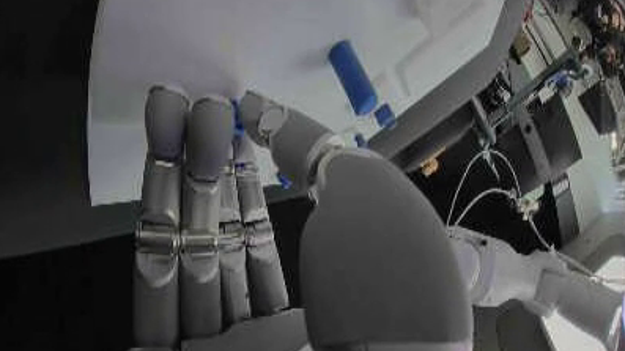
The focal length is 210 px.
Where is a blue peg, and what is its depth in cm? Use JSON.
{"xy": [351, 77], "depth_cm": 11.2}
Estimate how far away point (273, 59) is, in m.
0.112
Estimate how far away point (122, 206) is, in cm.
19.0
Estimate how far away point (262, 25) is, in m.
0.090
